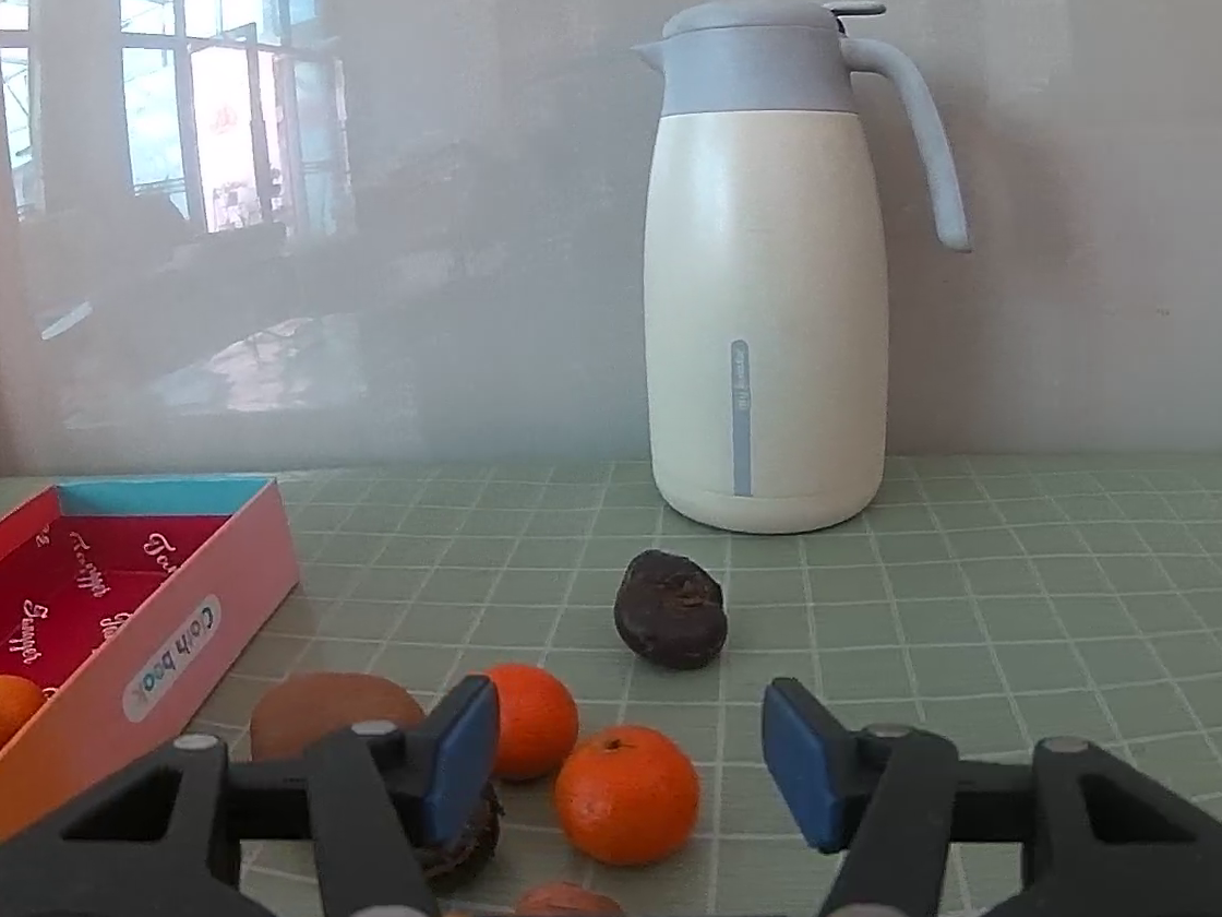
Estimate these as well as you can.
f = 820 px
- If pixel size alone were used to judge real size, would that method underestimate or overestimate the dark fruit near (670, 610) relative to the tangerine near (626, 794)?
(A) overestimate
(B) underestimate
- B
- Reading the image line by line, starting at the top like a page of text, which of the dark fruit near (670, 610) or the tangerine near (626, 794) comes later?
(A) the tangerine
(B) the dark fruit
- A
- In standard image coordinates, where y grows downward, which of the tangerine near (626, 794) or the dark fruit near (670, 610) has the larger y value?
(A) the dark fruit
(B) the tangerine
- B
